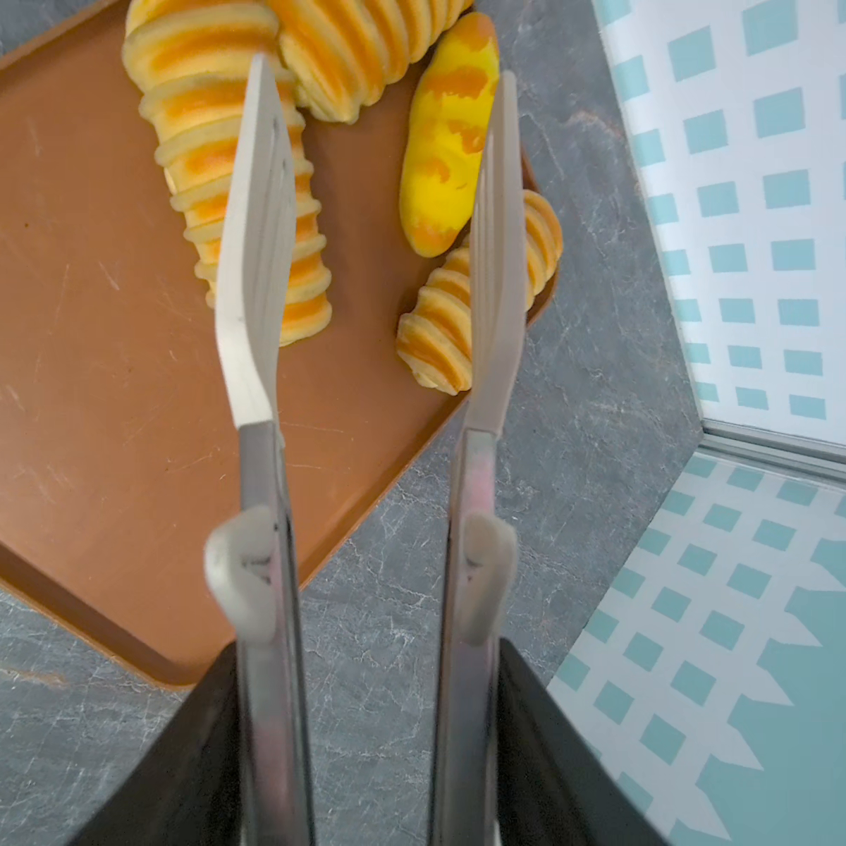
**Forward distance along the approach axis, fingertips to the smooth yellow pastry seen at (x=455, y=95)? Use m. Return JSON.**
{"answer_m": 0.248}

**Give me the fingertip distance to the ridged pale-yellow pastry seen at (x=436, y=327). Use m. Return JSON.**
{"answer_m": 0.218}

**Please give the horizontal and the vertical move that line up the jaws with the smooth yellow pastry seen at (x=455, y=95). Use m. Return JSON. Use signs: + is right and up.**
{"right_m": 0.051, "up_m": 0.113}

